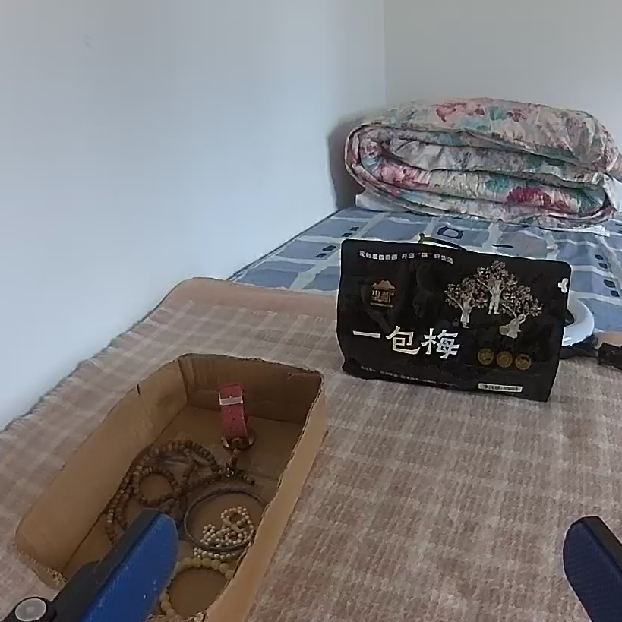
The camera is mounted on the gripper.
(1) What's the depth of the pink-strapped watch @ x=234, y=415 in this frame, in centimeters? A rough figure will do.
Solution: 38 centimeters
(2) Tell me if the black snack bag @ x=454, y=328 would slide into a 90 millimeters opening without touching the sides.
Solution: no
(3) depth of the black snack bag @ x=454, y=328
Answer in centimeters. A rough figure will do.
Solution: 47 centimeters
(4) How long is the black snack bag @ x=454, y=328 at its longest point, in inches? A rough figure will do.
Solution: 9 inches
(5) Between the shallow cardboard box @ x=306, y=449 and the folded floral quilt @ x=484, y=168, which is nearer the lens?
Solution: the shallow cardboard box
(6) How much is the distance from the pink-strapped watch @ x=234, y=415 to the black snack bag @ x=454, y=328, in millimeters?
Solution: 236 millimeters
